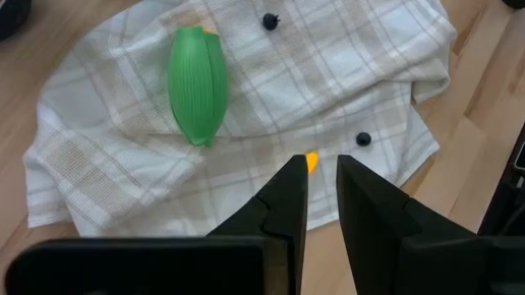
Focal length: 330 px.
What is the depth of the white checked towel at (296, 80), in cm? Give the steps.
True size ≈ 37.1 cm
Opposite edges: (41, 96), (447, 72)
Size in pixels = √((447 − 41)² + (96 − 72)²) = 407 px
Distance = focal length × true size ÷ size in pixels = 330 × 37.1 ÷ 407 = 30.1 cm
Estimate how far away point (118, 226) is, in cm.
24.4
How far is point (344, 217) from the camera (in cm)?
9.4
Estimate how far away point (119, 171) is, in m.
0.23
